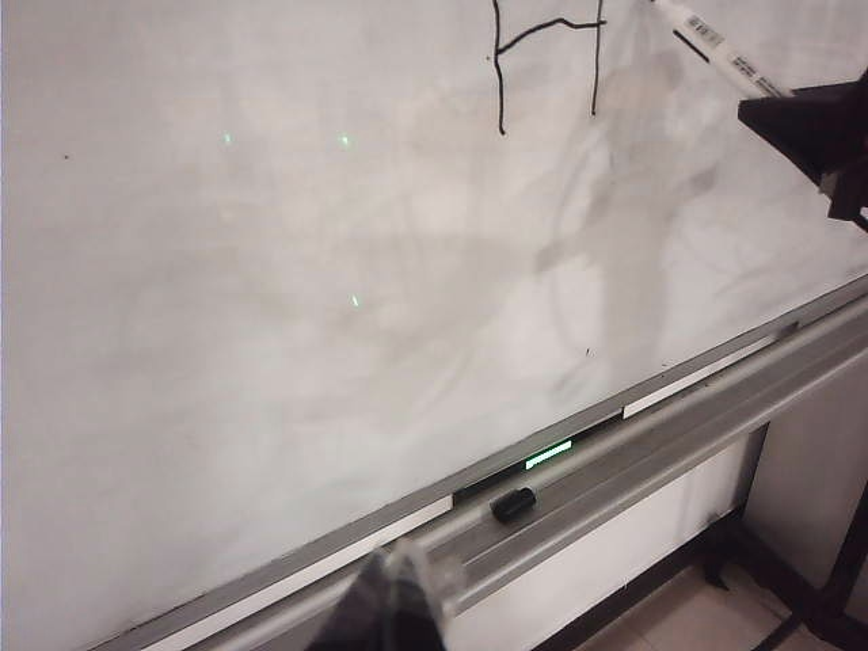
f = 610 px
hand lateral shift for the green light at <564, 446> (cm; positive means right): 10.7
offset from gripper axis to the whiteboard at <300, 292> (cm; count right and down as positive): -6.8, 5.9
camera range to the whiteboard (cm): 31.7
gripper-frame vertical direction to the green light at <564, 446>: down
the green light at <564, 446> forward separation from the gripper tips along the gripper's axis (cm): 34.2
